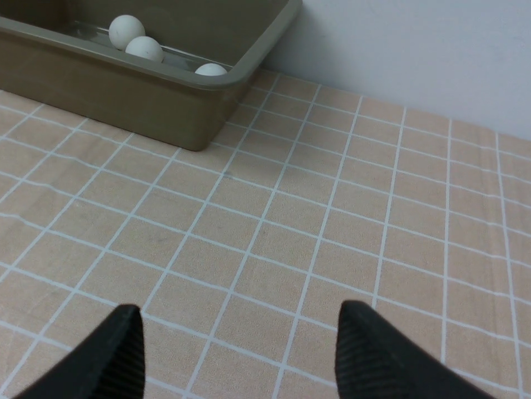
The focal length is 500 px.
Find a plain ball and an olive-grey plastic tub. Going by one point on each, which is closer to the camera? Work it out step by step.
Plain ball: pixel (126, 28), depth ~ 55.0 cm
Olive-grey plastic tub: pixel (43, 55), depth ~ 42.6 cm
Depths: 42.6 < 55.0
Closer to the camera: olive-grey plastic tub
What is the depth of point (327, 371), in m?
0.31
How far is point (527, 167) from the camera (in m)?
0.50
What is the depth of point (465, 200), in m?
0.45
